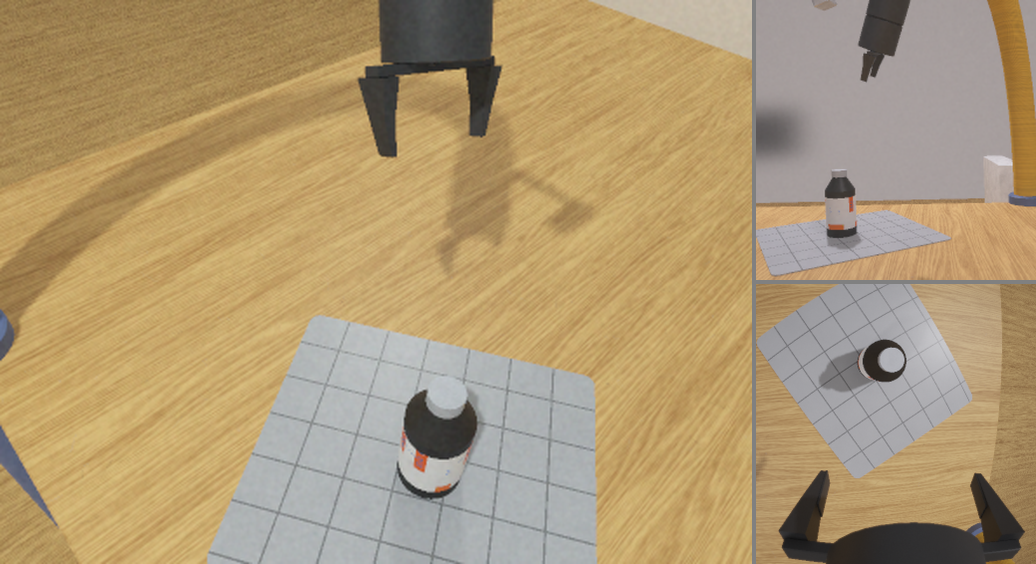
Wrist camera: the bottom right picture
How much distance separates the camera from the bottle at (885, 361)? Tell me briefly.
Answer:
It's 284mm away.
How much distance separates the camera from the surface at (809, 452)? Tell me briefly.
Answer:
It's 409mm away.
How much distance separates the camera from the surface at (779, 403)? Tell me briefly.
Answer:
It's 377mm away.
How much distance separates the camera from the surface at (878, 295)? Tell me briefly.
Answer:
It's 378mm away.
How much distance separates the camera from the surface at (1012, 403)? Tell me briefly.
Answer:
It's 1500mm away.
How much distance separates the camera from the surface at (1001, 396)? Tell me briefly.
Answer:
It's 1465mm away.
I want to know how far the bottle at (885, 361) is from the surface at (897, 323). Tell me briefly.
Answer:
I get 151mm.
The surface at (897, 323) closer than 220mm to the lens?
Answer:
No
